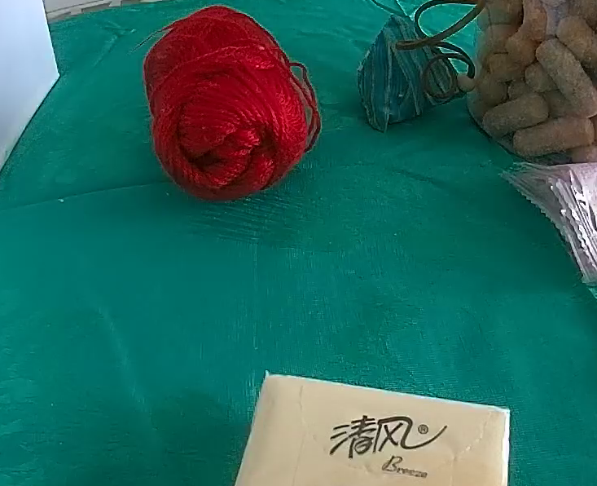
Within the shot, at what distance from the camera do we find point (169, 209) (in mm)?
191

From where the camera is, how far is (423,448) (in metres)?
0.09

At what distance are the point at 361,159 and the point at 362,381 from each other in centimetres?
11.3

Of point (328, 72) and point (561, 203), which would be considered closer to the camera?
point (561, 203)

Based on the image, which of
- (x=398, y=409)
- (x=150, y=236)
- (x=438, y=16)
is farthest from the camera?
(x=438, y=16)

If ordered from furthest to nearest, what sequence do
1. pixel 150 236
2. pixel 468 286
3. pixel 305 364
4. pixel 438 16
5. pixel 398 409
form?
pixel 438 16 > pixel 150 236 > pixel 468 286 > pixel 305 364 > pixel 398 409

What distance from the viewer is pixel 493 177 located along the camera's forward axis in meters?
0.21

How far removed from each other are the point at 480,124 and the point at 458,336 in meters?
0.14

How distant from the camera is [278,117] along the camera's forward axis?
0.17m

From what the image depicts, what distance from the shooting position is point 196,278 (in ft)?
0.53

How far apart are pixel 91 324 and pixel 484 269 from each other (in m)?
0.13

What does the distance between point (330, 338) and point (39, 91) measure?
10.46 inches

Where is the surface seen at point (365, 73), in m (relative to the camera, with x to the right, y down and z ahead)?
(0.032, -0.084, 0.236)

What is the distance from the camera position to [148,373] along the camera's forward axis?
13.4cm

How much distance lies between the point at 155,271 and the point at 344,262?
63mm

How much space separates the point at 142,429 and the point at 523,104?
208mm

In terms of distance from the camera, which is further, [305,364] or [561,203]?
[561,203]

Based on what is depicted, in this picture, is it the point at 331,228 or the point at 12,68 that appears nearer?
the point at 331,228

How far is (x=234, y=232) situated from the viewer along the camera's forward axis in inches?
7.04

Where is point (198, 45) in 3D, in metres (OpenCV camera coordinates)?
(-0.038, -0.080, 0.186)

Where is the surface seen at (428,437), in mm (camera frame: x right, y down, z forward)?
(25, 36, 89)

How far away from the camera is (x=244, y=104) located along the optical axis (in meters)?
0.16

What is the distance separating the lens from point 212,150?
16.8 centimetres
